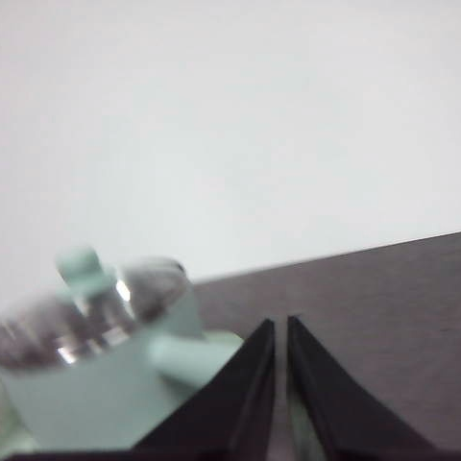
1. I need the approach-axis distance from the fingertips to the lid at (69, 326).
About 15.9 centimetres, forward only.
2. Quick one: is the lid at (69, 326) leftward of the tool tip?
Yes
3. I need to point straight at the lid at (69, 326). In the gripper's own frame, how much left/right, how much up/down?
Move the gripper 14.9 centimetres left and 10.4 centimetres down.
